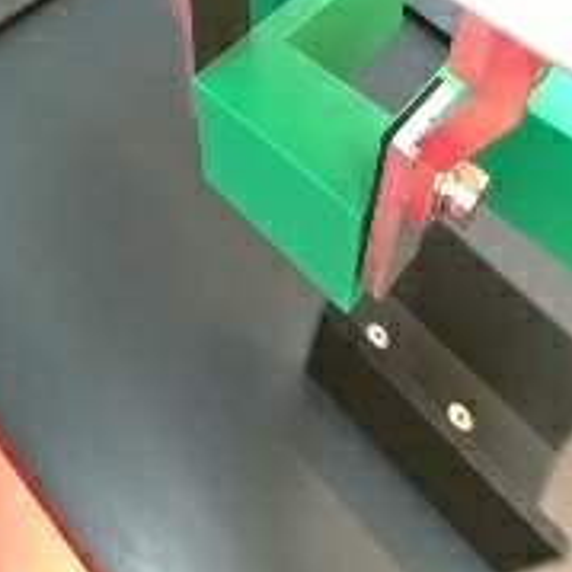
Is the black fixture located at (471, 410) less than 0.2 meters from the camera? No
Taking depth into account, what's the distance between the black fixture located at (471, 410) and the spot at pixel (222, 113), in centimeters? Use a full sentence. Going straight from the black fixture located at (471, 410) to the spot at pixel (222, 113) covers 18.4 centimeters.
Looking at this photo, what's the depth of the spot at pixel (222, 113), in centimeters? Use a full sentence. From the lens, the spot at pixel (222, 113) is about 14.9 centimeters away.
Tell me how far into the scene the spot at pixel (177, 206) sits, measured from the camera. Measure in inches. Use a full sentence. The camera is separated from the spot at pixel (177, 206) by 11.7 inches.
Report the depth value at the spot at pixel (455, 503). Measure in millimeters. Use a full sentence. Relative to the camera, the spot at pixel (455, 503) sits at a depth of 232 millimeters.
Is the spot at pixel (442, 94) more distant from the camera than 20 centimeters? No
